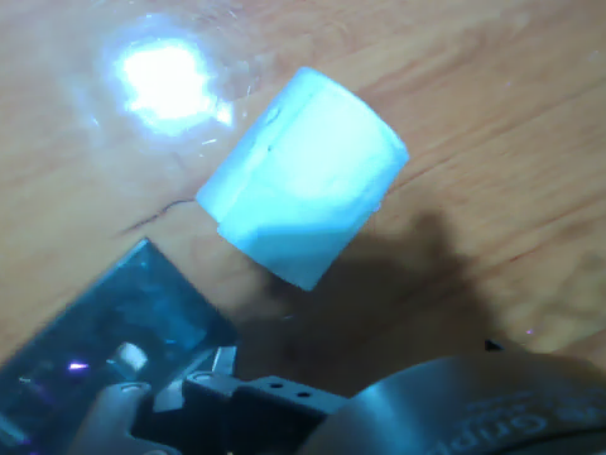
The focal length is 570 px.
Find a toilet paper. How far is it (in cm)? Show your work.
Location: (292, 194)
Endpoints: (245, 252), (365, 105)
Span in the image = √((365 − 245)² + (252 − 105)²) = 190 px
Real span ≈ 10.7 cm
Depth = focal length × real span ÷ span in the image = 570 × 10.7 ÷ 190 = 32.1 cm
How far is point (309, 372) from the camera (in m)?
0.438
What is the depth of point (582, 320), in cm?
45.5
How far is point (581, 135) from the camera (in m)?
0.436
